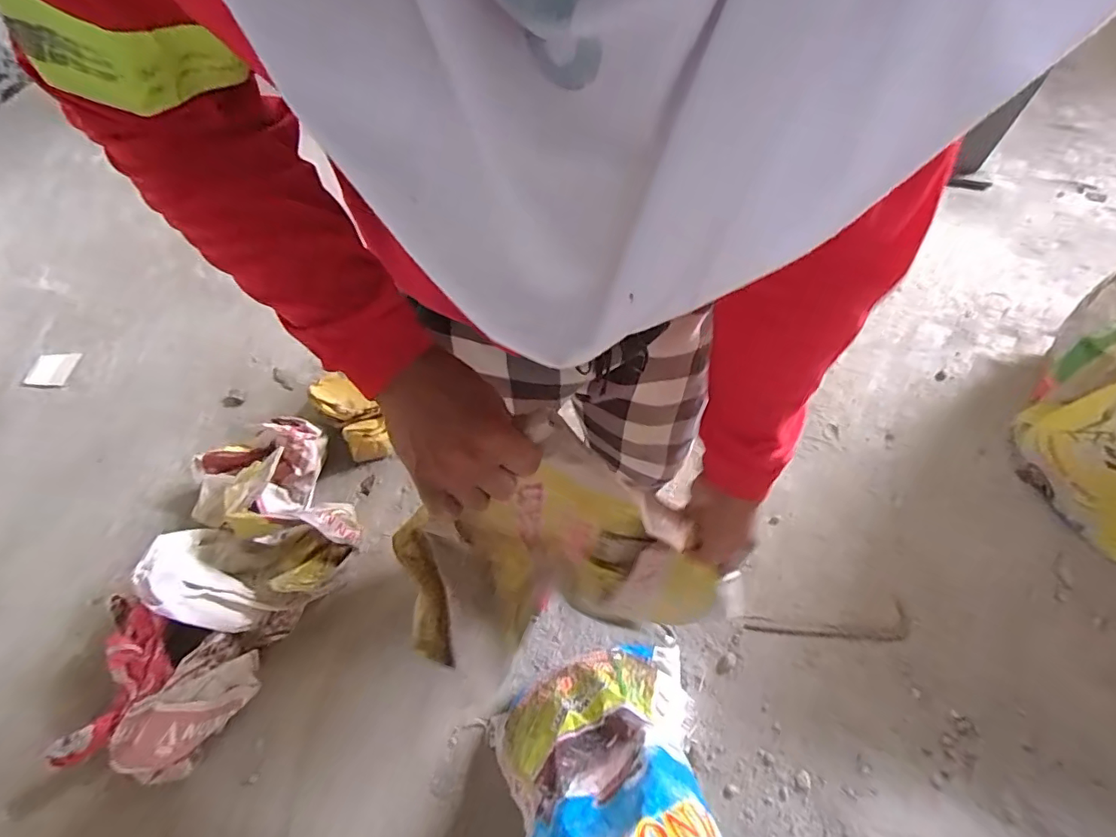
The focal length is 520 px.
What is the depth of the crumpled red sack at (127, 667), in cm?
94.8
